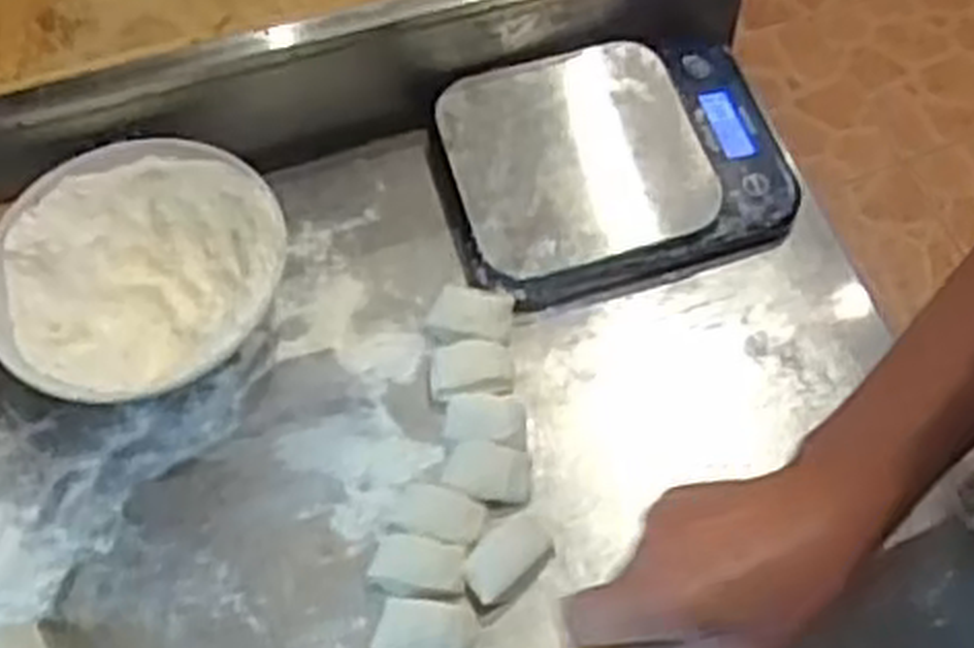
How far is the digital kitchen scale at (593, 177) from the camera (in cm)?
72.7
